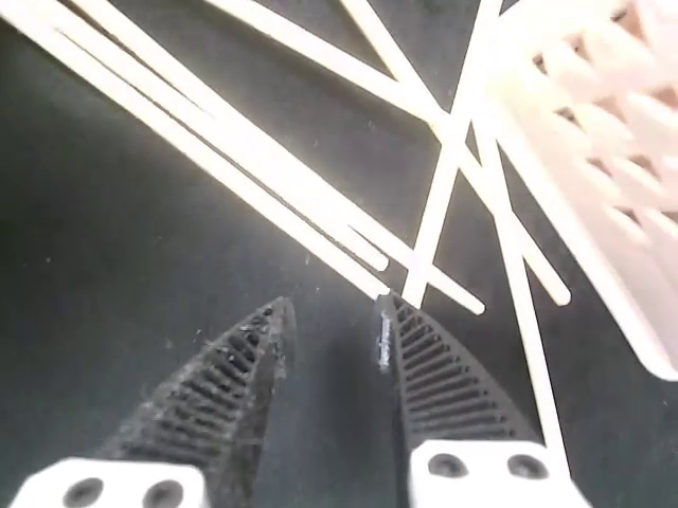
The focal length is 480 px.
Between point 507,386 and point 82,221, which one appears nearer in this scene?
point 82,221

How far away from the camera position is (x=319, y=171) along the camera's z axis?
0.489 ft

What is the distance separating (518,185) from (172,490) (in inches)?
5.20

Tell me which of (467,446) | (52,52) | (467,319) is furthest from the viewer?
(467,319)

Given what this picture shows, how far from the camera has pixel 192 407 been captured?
0.298 ft

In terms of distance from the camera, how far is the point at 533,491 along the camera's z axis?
0.072 meters

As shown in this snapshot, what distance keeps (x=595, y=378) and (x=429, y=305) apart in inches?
2.68

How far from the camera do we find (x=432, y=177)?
15.4cm

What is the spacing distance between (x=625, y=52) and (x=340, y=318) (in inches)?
4.12

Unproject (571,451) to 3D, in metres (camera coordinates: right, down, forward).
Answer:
(0.087, 0.074, 0.175)

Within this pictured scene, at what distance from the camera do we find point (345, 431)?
164 millimetres

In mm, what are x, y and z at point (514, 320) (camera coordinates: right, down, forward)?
(62, 25, 165)

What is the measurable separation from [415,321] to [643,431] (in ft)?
0.401

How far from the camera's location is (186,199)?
146 millimetres

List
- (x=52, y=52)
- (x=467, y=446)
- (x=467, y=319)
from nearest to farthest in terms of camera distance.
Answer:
(x=467, y=446) → (x=52, y=52) → (x=467, y=319)

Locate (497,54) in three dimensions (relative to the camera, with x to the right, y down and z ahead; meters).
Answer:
(0.049, -0.057, 0.144)

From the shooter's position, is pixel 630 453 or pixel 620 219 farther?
pixel 630 453

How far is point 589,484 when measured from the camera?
0.178 metres

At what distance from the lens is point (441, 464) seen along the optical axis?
0.258ft

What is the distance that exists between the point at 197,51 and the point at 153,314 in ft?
0.264

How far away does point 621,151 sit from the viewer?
0.410ft

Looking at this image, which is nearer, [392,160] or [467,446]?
[467,446]

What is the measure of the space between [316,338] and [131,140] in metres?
0.083
